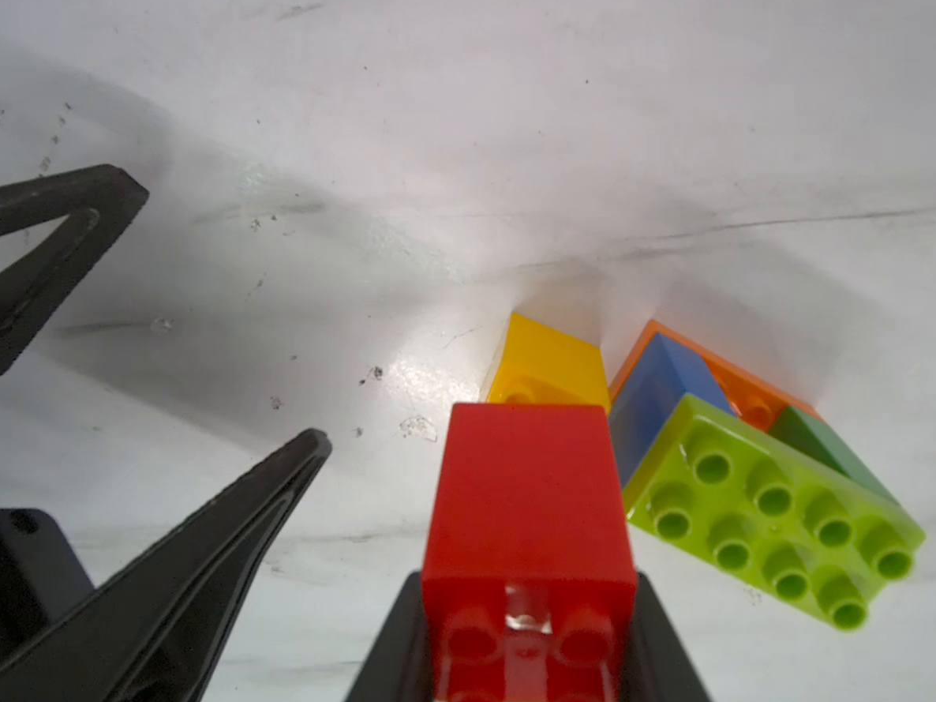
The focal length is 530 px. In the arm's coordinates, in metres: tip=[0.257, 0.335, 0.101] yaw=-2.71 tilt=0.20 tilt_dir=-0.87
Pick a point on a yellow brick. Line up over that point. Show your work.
Yellow brick: at (549, 365)
Spot straight below the gripper: (527, 613)
Gap right in the picture ~ 0.003 m
Gap up in the picture ~ 0.021 m
Picture right, in the arm's axes = (cos(yaw), sin(yaw)) = (cos(-2.71), sin(-2.71)) = (-0.908, -0.418)
Picture up, in the arm's axes = (-sin(yaw), cos(yaw)) = (0.418, -0.908)
Move = gap right * picture right + gap up * picture up = 0.003 * (-0.908, -0.418) + 0.021 * (0.418, -0.908) = (0.006, -0.020) m
Target = tip + move = (0.257, 0.335) + (0.006, -0.020) = (0.263, 0.315) m
Distance to move = sqrt(0.006**2 + (-0.020)**2) = 0.021 m
Lined up before the move (within 0.02 m)? 0.021 >= 0.02, so no
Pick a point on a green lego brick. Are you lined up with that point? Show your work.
Green lego brick: at (728, 493)
Spot straight below the gripper: (527, 613)
Gap right in the picture ~ 0.045 m
Gap up in the picture ~ 0.004 m
Picture right, in the arm's axes = (cos(yaw), sin(yaw)) = (cos(-2.71), sin(-2.71)) = (-0.908, -0.418)
Picture up, in the arm's axes = (-sin(yaw), cos(yaw)) = (0.418, -0.908)
Move = gap right * picture right + gap up * picture up = 0.045 * (-0.908, -0.418) + 0.004 * (0.418, -0.908) = (-0.039, -0.022) m
Target = tip + move = (0.257, 0.335) + (-0.039, -0.022) = (0.218, 0.313) m
Distance to move = sqrt((-0.039)**2 + (-0.022)**2) = 0.045 m
Lined up (within 0.02 m)? 0.045 >= 0.02, so no
